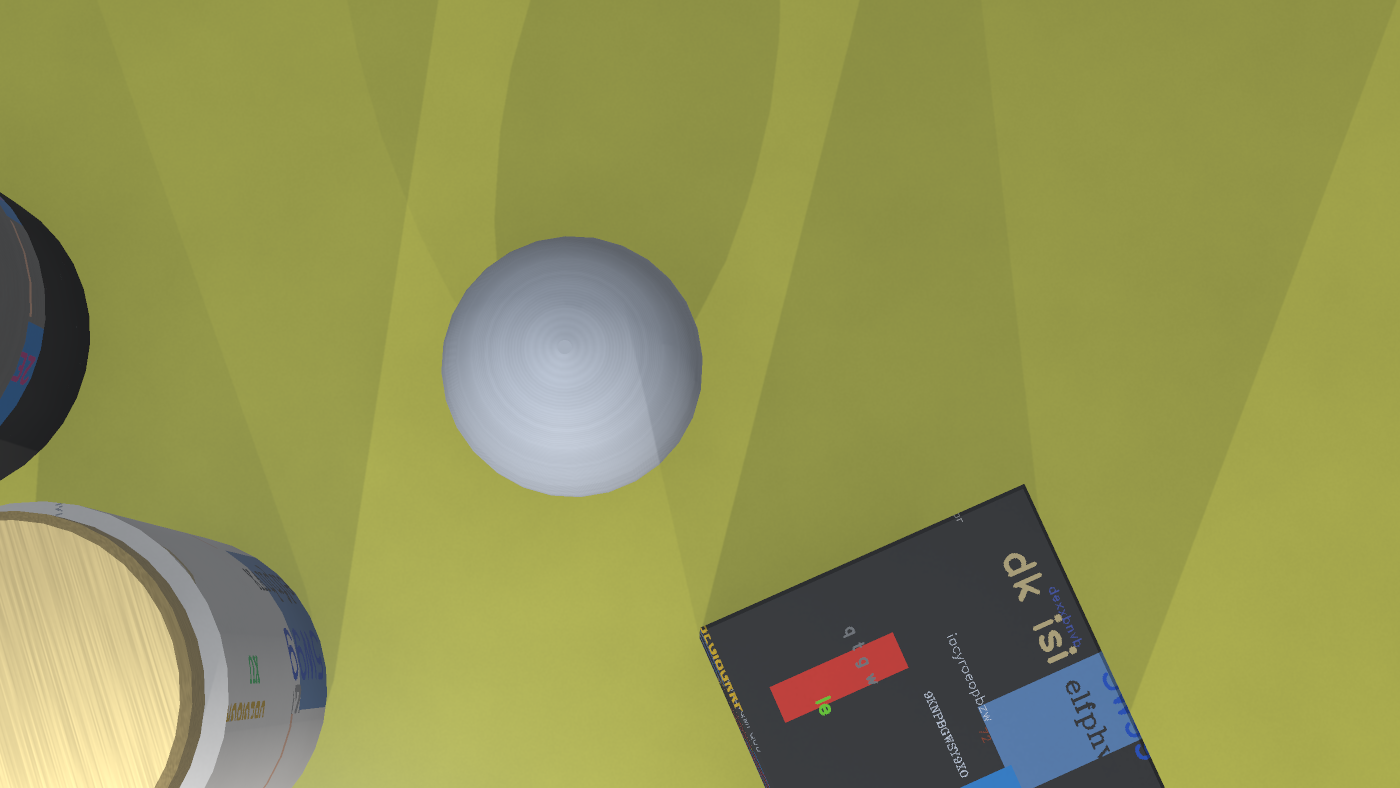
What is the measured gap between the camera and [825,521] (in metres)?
0.569

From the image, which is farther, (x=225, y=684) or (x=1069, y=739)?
(x=225, y=684)

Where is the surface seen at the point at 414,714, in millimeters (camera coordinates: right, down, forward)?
(-76, 85, 562)

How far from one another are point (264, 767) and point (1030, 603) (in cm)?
19.5

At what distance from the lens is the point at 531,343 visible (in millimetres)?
508

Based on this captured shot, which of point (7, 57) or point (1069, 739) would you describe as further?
point (7, 57)

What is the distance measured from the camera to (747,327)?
0.575 metres

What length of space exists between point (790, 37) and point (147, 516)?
219mm

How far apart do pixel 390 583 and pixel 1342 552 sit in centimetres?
25.6

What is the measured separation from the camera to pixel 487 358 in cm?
51.3

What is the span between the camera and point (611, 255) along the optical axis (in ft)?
1.721

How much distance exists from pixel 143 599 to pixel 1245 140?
1.071ft

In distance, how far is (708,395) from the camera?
57.3 cm

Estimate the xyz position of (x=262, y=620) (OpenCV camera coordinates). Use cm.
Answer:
(-10.2, 5.3, 49.3)

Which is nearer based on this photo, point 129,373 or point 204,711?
point 204,711

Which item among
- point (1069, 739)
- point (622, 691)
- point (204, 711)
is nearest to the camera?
point (1069, 739)

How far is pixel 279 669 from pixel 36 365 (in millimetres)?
107

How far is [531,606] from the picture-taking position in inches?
22.28

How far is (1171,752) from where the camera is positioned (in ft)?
1.840

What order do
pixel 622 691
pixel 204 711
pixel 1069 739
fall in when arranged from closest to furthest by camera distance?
pixel 1069 739, pixel 204 711, pixel 622 691

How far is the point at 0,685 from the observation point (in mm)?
421

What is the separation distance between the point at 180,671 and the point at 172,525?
0.153m

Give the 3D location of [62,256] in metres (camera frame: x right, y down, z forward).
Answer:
(-0.172, -0.037, 0.568)
